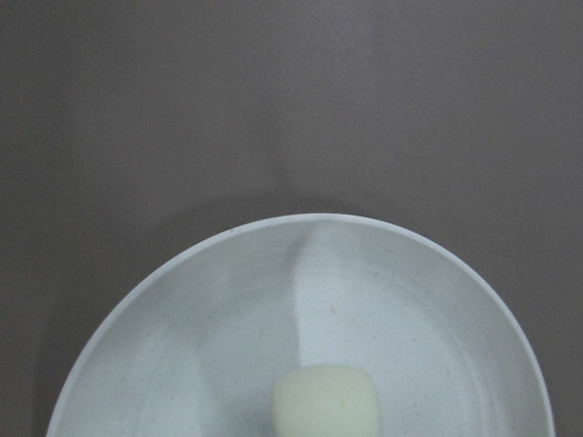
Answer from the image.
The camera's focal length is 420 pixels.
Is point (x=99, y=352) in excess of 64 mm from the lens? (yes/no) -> yes
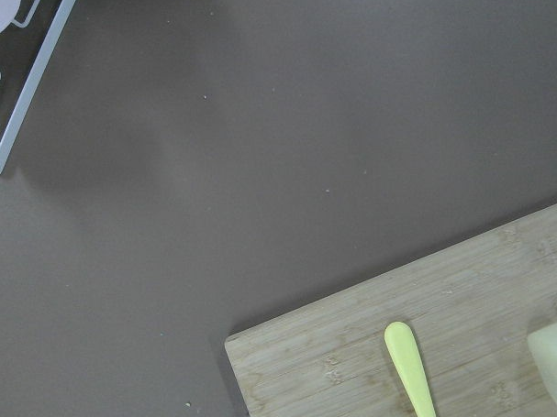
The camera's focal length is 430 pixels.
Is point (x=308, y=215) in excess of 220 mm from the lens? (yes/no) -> yes
